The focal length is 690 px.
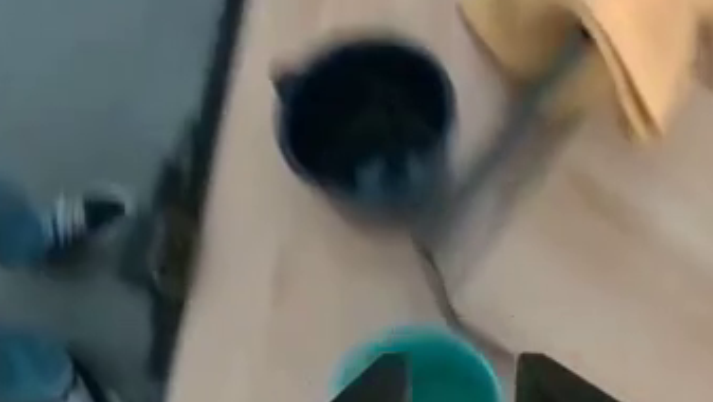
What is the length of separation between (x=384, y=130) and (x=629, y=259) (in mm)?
171

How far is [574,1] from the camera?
288 mm

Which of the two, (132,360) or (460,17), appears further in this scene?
(132,360)

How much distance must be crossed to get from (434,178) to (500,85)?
120 mm

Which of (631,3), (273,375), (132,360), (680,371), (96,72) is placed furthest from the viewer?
(96,72)

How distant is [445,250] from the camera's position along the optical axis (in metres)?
0.446

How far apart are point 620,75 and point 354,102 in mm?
189

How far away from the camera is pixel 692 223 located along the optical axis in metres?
0.387

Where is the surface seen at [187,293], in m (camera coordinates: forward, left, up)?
(0.463, 0.113, -0.063)

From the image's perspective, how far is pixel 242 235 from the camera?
0.478 metres

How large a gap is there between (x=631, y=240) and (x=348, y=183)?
0.557 feet

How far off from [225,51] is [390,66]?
0.539 ft

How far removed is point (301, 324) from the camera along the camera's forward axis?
0.448 metres

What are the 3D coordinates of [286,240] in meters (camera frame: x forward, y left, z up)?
(0.471, 0.047, -0.028)

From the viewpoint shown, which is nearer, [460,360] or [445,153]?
[460,360]

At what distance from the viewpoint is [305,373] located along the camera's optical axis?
0.436 meters

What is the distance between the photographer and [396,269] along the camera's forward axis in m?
0.448

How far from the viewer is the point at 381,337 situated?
435 millimetres

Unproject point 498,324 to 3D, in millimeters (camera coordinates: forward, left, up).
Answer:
(383, -82, -71)

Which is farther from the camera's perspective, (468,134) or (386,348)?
(468,134)

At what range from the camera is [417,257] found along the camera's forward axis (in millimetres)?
449

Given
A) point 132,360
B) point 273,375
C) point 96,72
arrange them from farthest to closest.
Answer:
point 96,72, point 132,360, point 273,375

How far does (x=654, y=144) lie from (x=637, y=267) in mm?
79
